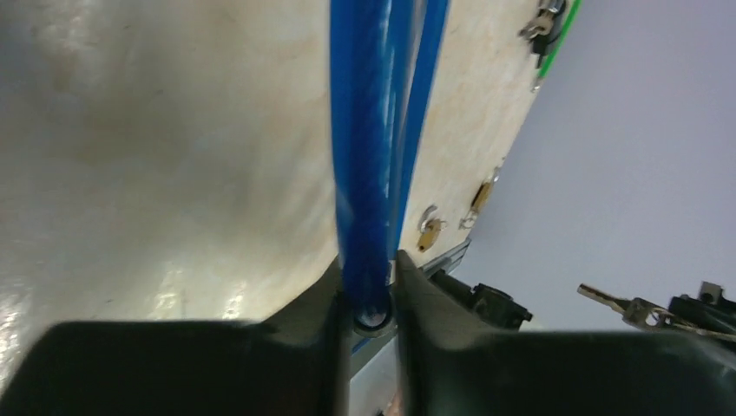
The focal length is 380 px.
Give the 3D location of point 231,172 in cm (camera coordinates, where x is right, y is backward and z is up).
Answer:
(-5.1, -13.3, 1.3)

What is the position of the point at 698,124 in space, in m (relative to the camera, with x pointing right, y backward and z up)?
(0.627, -0.716, 0.162)

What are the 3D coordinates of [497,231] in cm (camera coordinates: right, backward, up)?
(28.8, -87.3, -5.5)

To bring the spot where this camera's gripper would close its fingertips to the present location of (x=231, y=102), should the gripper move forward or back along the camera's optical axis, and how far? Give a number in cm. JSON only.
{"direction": "back", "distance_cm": 3.0}

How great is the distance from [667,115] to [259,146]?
879mm

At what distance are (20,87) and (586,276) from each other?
0.913m

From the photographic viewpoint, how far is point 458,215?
0.605 metres

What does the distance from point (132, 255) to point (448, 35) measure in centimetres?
21.9

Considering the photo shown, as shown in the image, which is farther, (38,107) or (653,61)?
(653,61)

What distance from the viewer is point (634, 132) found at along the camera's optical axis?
0.759 m

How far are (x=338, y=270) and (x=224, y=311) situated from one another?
0.275ft

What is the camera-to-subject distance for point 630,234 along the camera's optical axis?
0.765m

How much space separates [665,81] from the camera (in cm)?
73.6

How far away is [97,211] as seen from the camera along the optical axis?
0.098 metres

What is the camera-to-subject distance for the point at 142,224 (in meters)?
0.112

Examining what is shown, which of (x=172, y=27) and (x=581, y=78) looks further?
(x=581, y=78)

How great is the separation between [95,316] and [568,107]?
0.894m

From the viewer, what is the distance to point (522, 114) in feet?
2.360

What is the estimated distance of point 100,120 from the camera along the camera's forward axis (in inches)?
3.49

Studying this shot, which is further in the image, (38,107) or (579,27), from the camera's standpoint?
(579,27)

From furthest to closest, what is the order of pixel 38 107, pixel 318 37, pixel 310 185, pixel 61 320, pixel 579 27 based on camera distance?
1. pixel 579 27
2. pixel 310 185
3. pixel 318 37
4. pixel 61 320
5. pixel 38 107

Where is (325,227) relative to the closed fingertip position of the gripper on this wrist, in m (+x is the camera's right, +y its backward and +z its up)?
(-0.028, -0.069, 0.008)

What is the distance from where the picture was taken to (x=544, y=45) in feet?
1.485

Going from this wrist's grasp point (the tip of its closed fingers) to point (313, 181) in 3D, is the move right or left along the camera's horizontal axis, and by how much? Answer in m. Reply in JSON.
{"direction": "left", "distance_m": 0.030}

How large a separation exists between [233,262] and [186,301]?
0.078ft

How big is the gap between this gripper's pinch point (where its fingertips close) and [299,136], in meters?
0.059

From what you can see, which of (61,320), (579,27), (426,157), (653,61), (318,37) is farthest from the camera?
(579,27)
